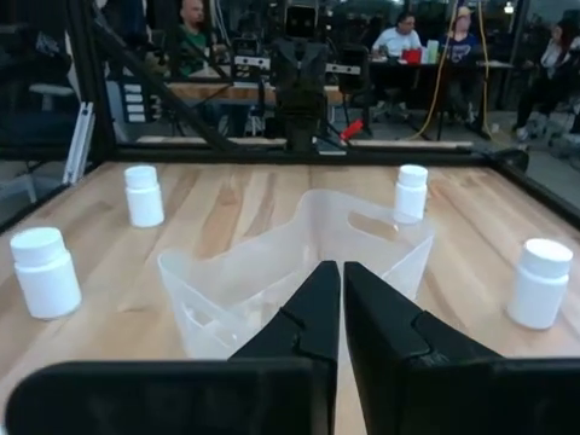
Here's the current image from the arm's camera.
Is the white cap at column 39, row 242 located on the left relative to the gripper in this image?
yes

What's the approach-axis offset to the bottle at column 44, row 270 from the fingertips?
about 7.5 inches

Does the end effector need a leftward or rightward shift to align with the bottle at column 44, row 270?
left

How far does the hand have to reach forward to get level with the white cap at column 39, row 242?
about 7.7 inches

